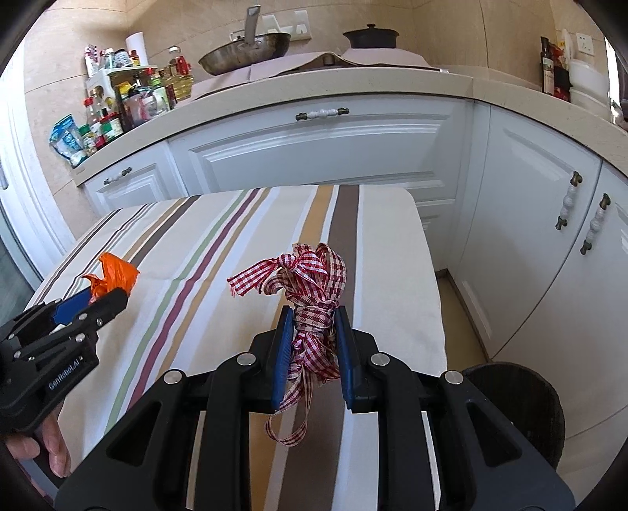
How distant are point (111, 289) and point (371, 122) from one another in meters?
0.575

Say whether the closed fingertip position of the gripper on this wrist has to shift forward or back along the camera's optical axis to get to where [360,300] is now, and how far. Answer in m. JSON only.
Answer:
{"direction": "forward", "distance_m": 0.059}

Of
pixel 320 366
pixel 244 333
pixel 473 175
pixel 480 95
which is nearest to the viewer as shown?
pixel 320 366

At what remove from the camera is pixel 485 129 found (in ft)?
1.468

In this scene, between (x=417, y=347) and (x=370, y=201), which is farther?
(x=370, y=201)

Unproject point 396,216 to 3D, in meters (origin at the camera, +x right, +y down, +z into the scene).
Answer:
(0.095, -0.044, 0.271)

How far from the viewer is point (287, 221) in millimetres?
291

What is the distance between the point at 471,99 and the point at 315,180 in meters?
0.489

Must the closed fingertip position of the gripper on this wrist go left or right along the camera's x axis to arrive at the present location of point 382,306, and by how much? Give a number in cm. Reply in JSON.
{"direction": "right", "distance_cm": 5.1}

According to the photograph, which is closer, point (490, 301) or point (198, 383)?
point (198, 383)

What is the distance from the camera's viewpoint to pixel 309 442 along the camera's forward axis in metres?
0.111

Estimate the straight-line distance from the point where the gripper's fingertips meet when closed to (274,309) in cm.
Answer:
7.3

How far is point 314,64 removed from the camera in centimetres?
44.3

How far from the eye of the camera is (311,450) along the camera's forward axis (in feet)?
0.350

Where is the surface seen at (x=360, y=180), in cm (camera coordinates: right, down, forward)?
(11.7, -19.2, 60.4)

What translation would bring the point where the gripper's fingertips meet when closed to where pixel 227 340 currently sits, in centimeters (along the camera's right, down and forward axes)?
(-7.0, 3.2, 4.4)

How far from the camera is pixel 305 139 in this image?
1.724 feet

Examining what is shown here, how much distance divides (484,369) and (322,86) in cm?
59.7

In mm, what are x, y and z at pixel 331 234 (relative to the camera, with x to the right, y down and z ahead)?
(18, -20, 258)

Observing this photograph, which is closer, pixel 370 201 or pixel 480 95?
pixel 370 201

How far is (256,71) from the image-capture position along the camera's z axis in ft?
1.568

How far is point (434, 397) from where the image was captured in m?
0.061

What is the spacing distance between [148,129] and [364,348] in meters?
0.658

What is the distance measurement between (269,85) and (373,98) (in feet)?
0.763

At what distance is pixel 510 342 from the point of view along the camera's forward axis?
46.4cm

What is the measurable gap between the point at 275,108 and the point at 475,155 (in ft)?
1.775

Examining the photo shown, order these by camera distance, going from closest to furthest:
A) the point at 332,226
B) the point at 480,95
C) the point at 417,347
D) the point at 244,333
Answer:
the point at 417,347 → the point at 244,333 → the point at 332,226 → the point at 480,95
